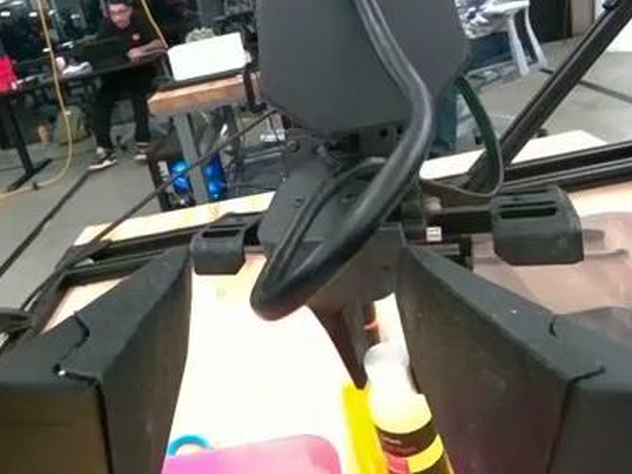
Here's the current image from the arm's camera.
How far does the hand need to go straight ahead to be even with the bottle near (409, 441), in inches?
5
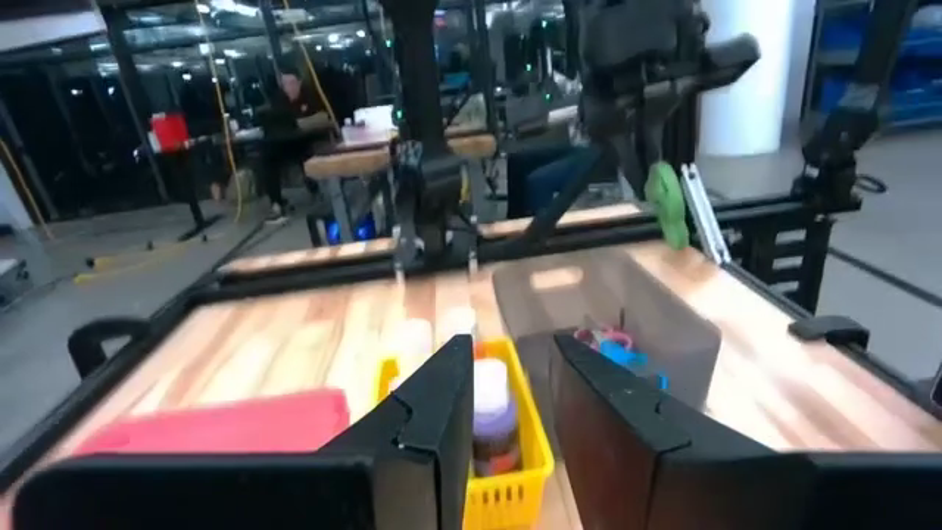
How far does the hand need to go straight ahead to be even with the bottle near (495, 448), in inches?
6
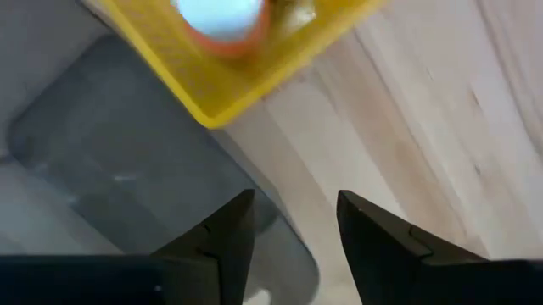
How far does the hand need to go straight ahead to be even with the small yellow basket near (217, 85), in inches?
3
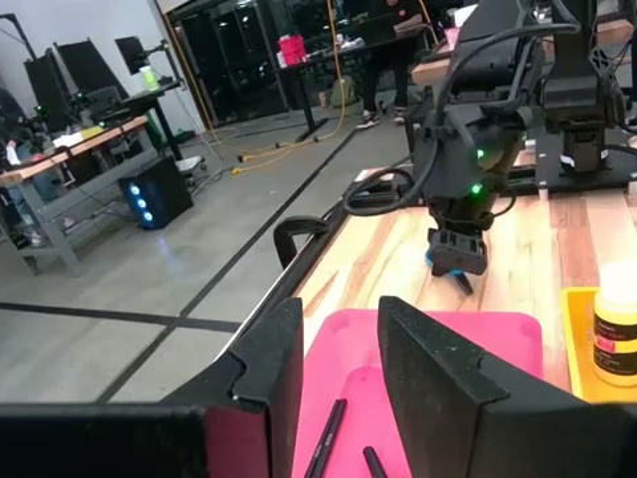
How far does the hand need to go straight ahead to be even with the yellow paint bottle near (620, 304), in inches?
7
